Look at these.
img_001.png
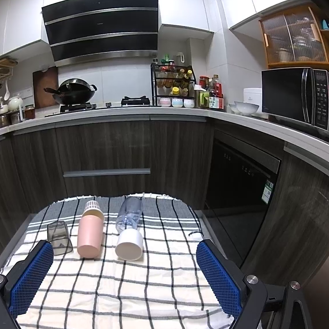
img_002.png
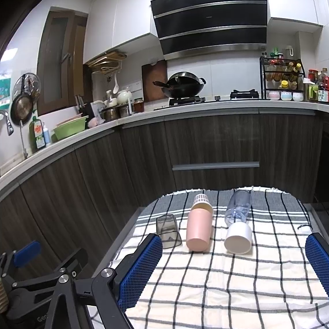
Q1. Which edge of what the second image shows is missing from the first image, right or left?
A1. left

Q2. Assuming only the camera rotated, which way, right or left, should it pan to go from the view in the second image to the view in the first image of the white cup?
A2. right

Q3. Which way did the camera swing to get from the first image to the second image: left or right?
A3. left

